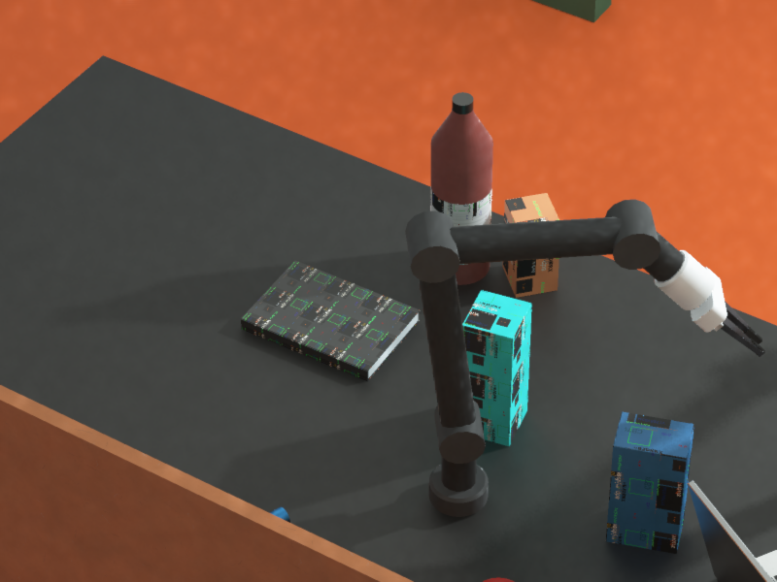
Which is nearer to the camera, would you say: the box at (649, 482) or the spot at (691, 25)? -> the box at (649, 482)
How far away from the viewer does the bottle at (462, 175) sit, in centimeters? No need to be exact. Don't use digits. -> three hundred fifty-three centimetres
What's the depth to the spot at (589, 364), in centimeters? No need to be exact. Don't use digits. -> three hundred fifty-five centimetres
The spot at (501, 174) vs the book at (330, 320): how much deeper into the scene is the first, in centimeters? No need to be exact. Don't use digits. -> one hundred sixty-nine centimetres
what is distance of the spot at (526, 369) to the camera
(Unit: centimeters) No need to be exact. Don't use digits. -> three hundred forty-two centimetres
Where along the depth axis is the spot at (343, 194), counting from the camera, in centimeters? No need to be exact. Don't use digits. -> three hundred eighty-three centimetres
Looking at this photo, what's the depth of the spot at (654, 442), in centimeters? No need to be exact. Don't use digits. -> three hundred nineteen centimetres
